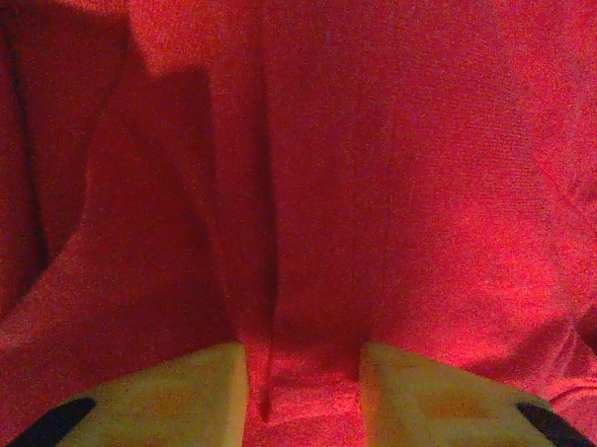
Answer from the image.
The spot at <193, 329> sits 0.08 meters from the camera.
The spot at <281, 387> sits 0.09 meters from the camera.
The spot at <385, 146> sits 0.09 meters from the camera.
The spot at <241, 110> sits 0.07 meters from the camera.
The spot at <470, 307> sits 0.10 meters from the camera.
